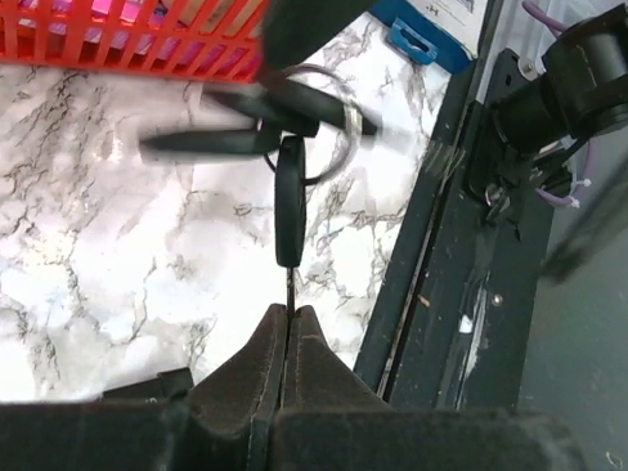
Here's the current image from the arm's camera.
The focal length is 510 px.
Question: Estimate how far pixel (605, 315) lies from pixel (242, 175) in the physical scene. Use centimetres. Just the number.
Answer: 40.4

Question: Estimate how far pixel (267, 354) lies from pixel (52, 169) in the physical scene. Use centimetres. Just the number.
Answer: 25.6

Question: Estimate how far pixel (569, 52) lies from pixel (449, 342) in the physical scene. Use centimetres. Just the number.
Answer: 25.3

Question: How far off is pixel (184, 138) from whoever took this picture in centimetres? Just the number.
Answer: 11.6

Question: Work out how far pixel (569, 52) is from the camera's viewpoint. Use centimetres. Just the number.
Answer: 40.6

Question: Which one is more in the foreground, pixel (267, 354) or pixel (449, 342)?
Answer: pixel (267, 354)

